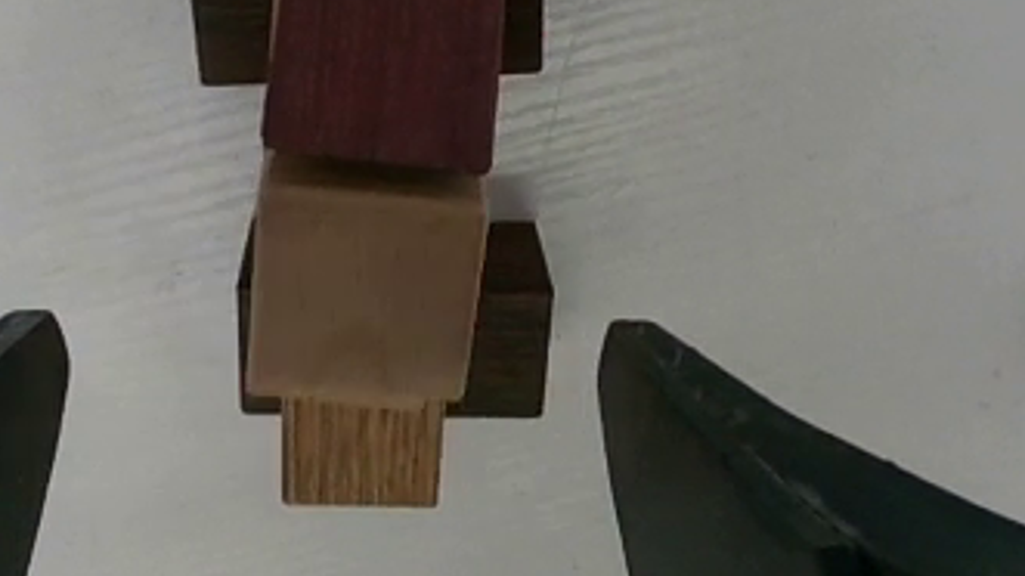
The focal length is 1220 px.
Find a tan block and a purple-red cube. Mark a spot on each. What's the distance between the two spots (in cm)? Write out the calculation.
Tan block: pixel (366, 295), depth ≈ 16.0 cm
Purple-red cube: pixel (388, 17), depth ≈ 15.9 cm
Offset in the image plane ≈ 3.7 cm
Depth offset = 16.0 - 15.9 = 0.1 cm
Total distance = sqrt(offset in the image plane^2 + depth offset^2) = sqrt(3.7^2 + 0.1^2) = 3.7 cm
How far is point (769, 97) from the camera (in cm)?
24.3
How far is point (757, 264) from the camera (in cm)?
25.8
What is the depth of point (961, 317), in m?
0.263
